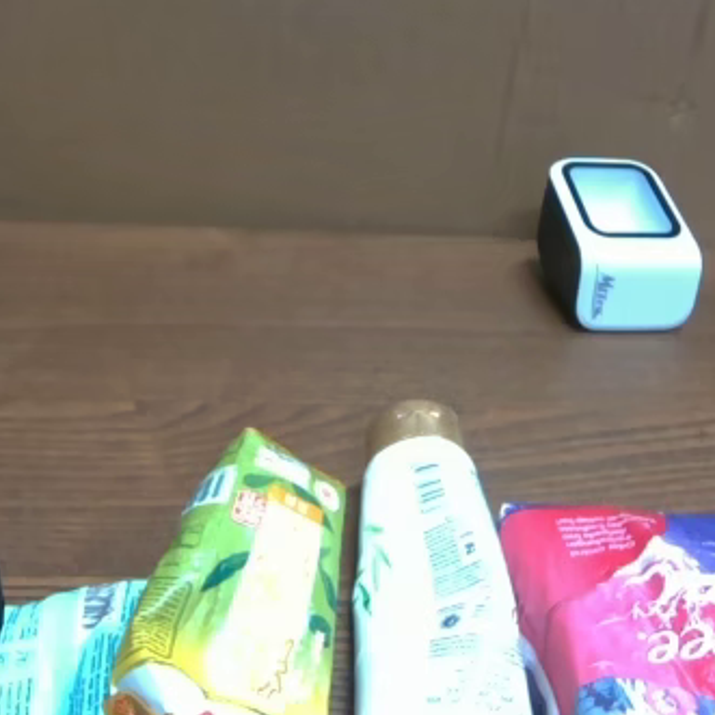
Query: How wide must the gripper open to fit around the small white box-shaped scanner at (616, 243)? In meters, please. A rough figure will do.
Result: Best guess: 0.11 meters.
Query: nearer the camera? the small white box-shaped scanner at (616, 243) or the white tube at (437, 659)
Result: It looks like the white tube is nearer.
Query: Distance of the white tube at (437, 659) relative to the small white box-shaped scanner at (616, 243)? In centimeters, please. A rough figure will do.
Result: 34 centimeters
